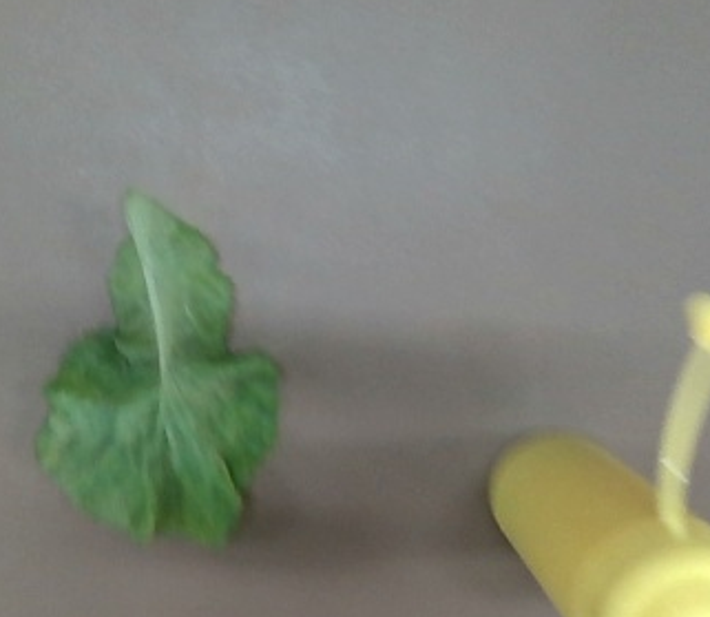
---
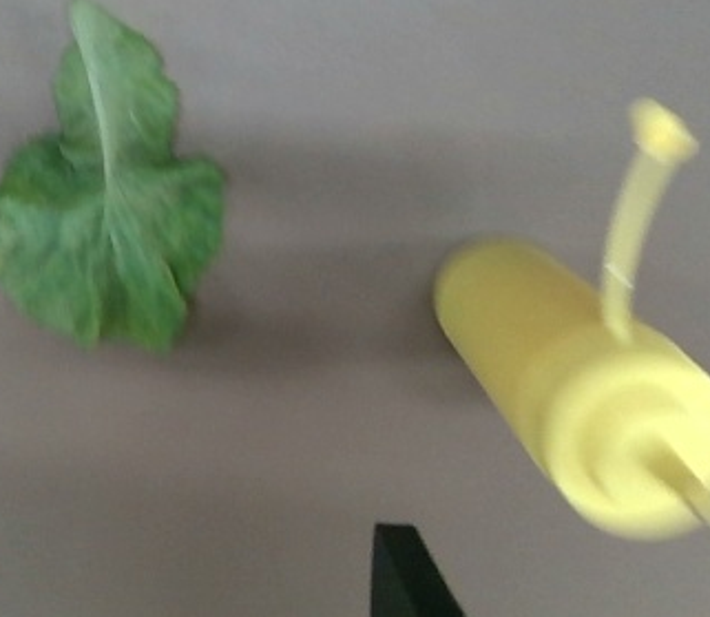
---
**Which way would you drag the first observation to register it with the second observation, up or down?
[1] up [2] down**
1

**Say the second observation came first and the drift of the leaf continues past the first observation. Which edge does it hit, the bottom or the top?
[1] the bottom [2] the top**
1

